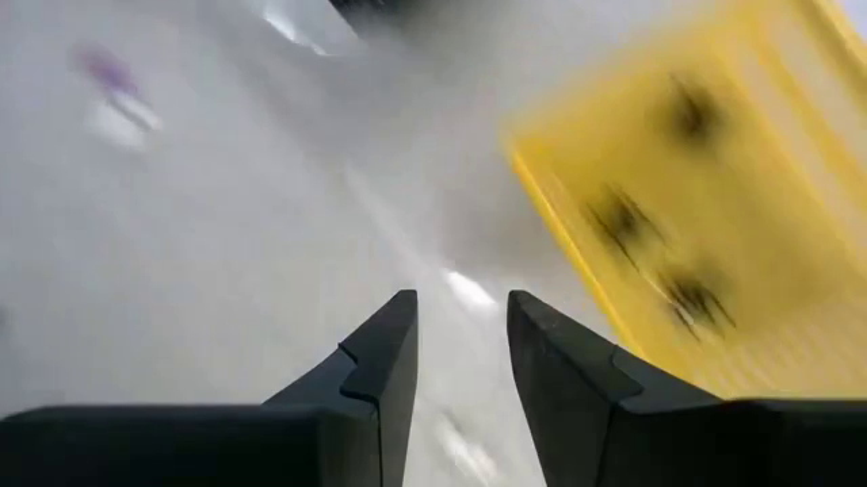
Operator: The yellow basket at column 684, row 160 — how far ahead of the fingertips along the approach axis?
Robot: Looks like 10.9 centimetres.
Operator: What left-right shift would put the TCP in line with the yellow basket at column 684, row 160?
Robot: 10.7 centimetres to the right, more or less.
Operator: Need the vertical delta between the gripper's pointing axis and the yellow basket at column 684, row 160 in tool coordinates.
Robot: Target offset 1.9 centimetres up.
